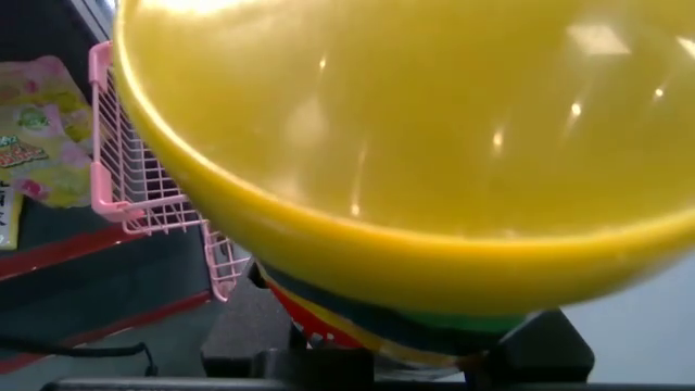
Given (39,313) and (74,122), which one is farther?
(39,313)

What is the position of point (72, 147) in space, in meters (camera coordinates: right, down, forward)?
(-0.428, -0.079, 0.564)

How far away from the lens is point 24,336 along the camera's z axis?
0.92m

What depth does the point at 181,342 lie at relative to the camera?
100.4 cm

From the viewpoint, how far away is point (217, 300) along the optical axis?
1.02 m

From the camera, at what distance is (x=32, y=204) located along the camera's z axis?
2.148 feet

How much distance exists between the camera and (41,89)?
1.907ft

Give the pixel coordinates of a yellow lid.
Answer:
(402, 141)

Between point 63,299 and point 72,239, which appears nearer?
point 72,239

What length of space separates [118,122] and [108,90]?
4.8cm

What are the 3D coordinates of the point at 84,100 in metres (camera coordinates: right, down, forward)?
(-0.446, -0.166, 0.613)

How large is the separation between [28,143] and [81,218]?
0.16m

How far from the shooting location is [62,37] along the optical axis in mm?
570

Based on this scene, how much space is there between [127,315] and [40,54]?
67.8 cm

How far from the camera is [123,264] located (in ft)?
3.29

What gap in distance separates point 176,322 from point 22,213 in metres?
0.50

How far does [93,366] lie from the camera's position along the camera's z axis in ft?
3.15
